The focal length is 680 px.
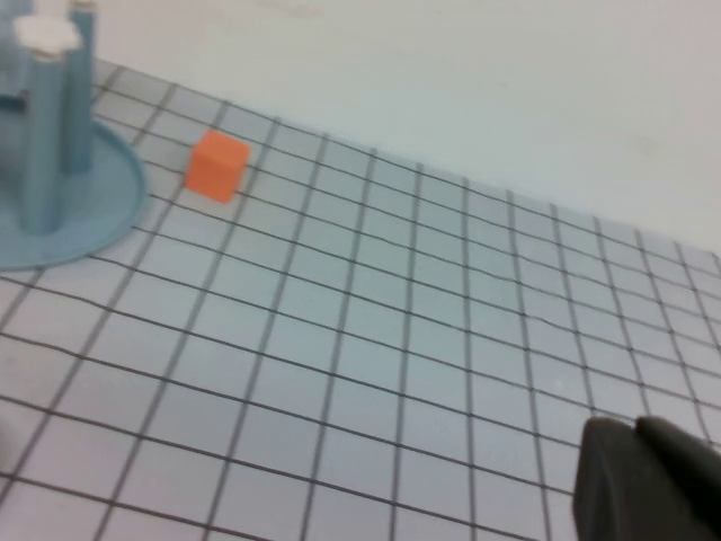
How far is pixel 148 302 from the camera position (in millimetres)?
432

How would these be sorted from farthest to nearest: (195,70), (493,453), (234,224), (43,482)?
1. (195,70)
2. (234,224)
3. (493,453)
4. (43,482)

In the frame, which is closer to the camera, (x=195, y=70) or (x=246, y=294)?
(x=246, y=294)

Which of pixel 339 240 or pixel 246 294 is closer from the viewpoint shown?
pixel 246 294

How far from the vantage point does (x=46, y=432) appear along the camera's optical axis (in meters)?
0.350

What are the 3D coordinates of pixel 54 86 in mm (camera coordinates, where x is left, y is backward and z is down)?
(161, -372, -105)

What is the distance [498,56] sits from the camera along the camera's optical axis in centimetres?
58.9

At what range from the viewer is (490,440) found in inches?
17.54

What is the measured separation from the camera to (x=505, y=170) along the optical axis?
26.28 inches

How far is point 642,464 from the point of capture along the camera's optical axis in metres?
0.094

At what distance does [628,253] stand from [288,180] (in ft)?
1.134

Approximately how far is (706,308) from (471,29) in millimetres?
343

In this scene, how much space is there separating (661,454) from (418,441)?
336 mm

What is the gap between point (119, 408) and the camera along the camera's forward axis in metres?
0.373

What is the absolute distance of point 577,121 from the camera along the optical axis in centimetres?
62.7

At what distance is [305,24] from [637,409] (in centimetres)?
40.9

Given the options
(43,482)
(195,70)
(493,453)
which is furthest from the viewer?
(195,70)

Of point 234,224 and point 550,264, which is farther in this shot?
point 550,264

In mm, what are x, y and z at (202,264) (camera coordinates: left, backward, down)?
(103, -471, -10)

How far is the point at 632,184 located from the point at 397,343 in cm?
33.7

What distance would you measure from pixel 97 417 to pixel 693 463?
329mm

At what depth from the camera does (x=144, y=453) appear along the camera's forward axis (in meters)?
0.359

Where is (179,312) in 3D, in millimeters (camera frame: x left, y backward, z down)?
(109, -434, 21)
